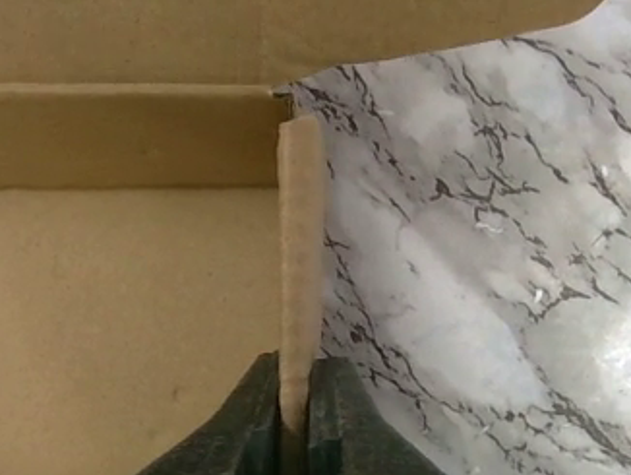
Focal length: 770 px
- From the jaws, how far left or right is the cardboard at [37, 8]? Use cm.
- Something like 3.8 cm to the left.
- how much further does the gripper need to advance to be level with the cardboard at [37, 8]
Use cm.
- The cardboard at [37, 8]: 2.5 cm.
